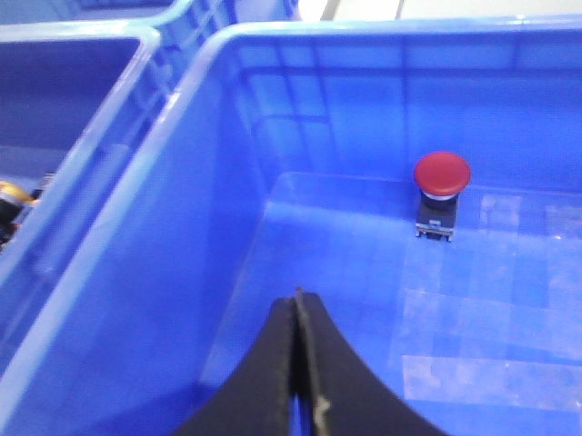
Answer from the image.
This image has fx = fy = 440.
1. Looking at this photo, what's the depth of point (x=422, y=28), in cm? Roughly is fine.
It's 29 centimetres away.
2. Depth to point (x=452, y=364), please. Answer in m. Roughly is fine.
The camera is 0.31 metres from point (x=452, y=364).
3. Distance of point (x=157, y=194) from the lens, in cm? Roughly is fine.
27 centimetres or so.
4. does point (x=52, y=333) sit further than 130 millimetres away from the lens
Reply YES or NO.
YES
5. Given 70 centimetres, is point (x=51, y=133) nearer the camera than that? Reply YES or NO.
YES
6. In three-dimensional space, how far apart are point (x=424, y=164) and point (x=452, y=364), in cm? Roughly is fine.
They're about 14 centimetres apart.
